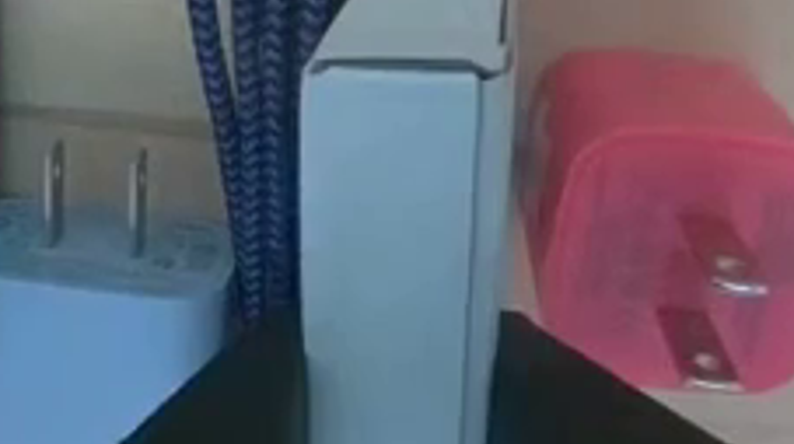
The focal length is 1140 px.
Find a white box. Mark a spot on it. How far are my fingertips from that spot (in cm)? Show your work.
Where the fingertips would meet: pixel (389, 350), depth ≈ 10.9 cm
White box: pixel (410, 68), depth ≈ 8.5 cm
Ahead = object depth − fingertip depth = 8.5 − 10.9 = -2.4 cm
Right of the fingertips ≈ -0.1 cm
Down from the fingertips ≈ -2.5 cm
Distance = √(ahead² + right² + down²) = √((-2.4)² + (-0.1)² + (-2.5)²) = 3.5 cm
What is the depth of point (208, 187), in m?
0.181
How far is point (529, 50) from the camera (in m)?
0.168
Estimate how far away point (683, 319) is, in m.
0.138
